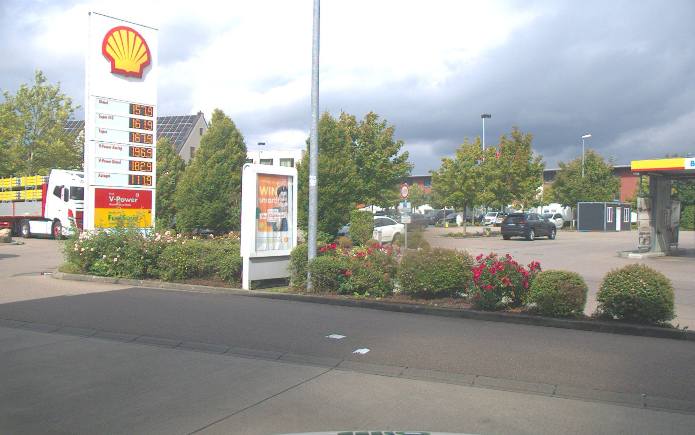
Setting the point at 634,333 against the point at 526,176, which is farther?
the point at 526,176

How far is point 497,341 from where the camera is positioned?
741 centimetres

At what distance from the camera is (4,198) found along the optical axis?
37868 millimetres

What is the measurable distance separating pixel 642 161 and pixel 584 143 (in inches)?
1271

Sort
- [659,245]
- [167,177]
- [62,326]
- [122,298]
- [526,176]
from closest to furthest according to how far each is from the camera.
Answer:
[62,326], [122,298], [659,245], [167,177], [526,176]

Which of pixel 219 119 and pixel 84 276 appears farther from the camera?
pixel 219 119

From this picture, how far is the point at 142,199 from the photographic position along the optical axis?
17.7 meters

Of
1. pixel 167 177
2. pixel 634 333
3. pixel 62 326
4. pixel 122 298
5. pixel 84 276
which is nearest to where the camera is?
pixel 634 333

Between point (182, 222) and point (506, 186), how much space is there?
72.9 feet

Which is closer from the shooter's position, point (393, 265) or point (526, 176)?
point (393, 265)

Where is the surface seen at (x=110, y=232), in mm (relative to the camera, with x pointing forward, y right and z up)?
(17026, -7054, -507)

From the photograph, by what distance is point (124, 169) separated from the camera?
17.3m

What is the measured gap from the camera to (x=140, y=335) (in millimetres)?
7926

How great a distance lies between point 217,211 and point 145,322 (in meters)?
23.4

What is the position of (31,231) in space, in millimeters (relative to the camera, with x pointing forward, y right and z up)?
(35719, -19649, -1010)

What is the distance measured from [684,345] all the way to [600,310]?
5.29ft

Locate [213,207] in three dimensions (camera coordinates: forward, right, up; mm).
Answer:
(31935, -7638, 313)

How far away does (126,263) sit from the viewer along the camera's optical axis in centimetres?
1407

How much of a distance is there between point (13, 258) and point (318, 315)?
16920 millimetres

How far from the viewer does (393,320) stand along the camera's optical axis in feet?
29.6

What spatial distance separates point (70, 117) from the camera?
60.2 m

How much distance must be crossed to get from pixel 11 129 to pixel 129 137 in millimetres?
61316

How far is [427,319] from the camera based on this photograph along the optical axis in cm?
913
